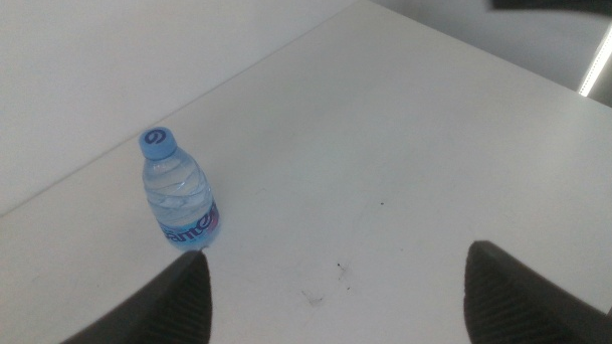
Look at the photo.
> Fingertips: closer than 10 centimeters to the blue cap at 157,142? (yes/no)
no
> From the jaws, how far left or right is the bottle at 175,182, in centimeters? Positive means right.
-14.9
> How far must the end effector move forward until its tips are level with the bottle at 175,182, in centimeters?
31.7
